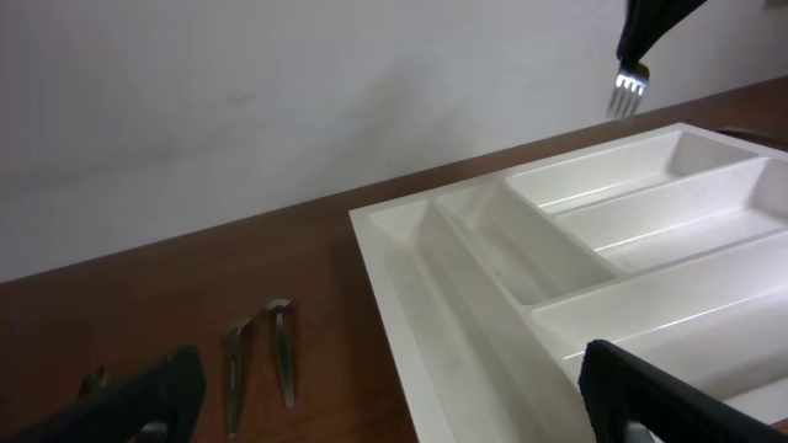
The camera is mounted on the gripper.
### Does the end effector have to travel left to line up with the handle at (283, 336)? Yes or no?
yes

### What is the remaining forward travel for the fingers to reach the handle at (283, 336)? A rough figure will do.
About 21 cm, forward only.

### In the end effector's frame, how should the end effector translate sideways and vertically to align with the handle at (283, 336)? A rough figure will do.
It's 10 cm left and 18 cm down in the gripper's frame.

